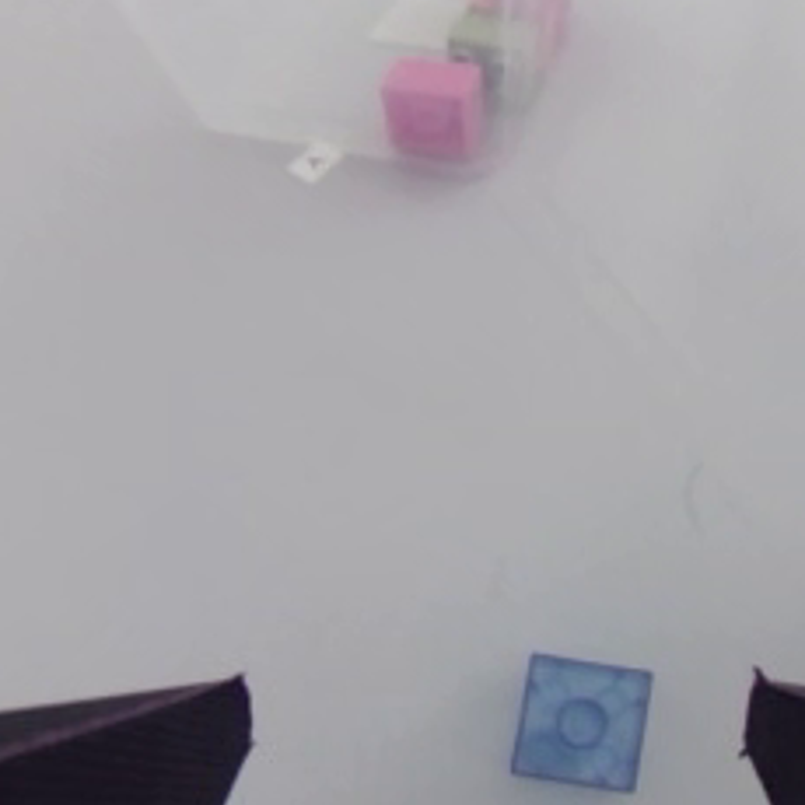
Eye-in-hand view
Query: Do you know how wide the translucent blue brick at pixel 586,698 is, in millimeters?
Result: 30 millimeters.
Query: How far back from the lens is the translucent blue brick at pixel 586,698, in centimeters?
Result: 19.2 centimeters.
